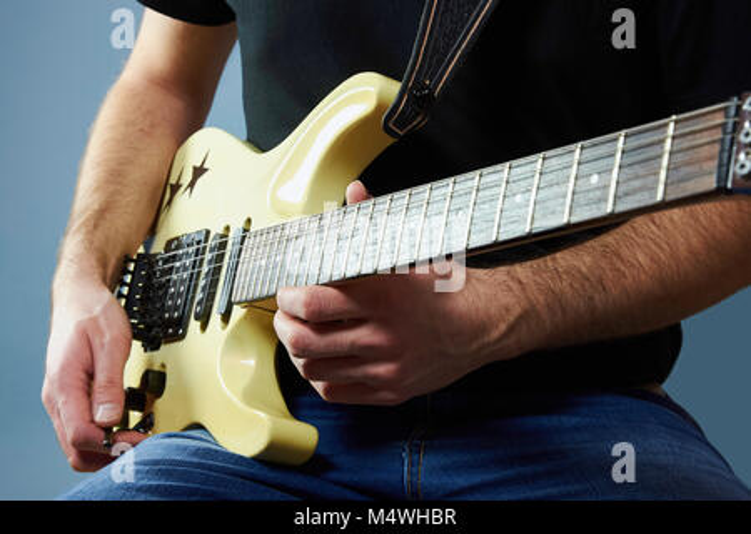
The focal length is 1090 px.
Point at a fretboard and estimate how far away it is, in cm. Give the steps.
Position in the image: (489, 204)
Opposite edges: (234, 274), (725, 144)
Size in the image = √((725 - 234)² + (274 - 144)²) = 508 px
True size ≈ 31.9 cm
Depth = focal length × true size / size in the image = 1090 × 31.9 / 508 = 68.4 cm
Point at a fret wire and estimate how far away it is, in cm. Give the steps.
Position in the image: (666, 159)
Opposite edges: (658, 201), (673, 115)
Size in the image = √((673 - 658)² + (201 - 115)²) = 87 px
True size ≈ 4.8 cm
Depth = focal length × true size / size in the image = 1090 × 4.8 / 87 = 60.1 cm
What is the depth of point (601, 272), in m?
0.802
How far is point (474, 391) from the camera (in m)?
0.877
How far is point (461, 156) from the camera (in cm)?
92.1
